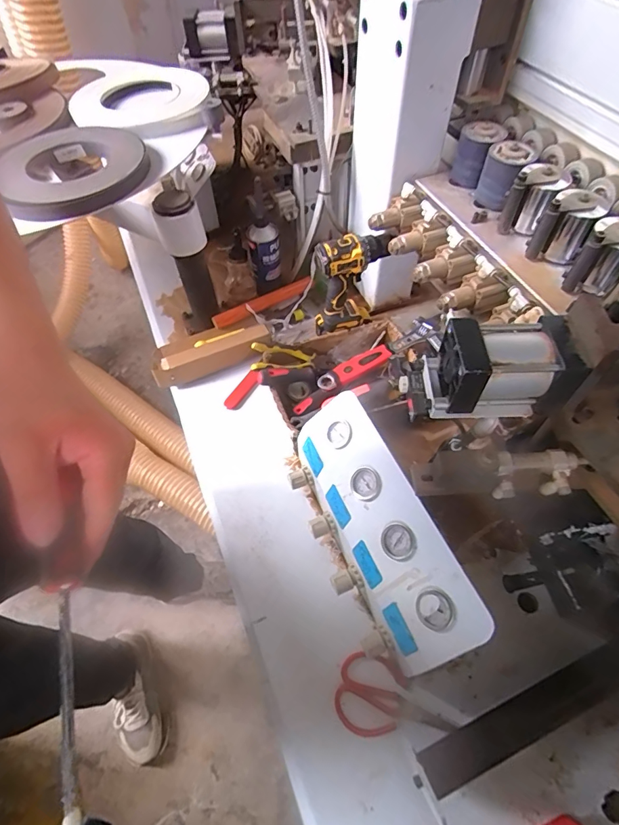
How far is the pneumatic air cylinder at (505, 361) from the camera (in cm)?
45.4
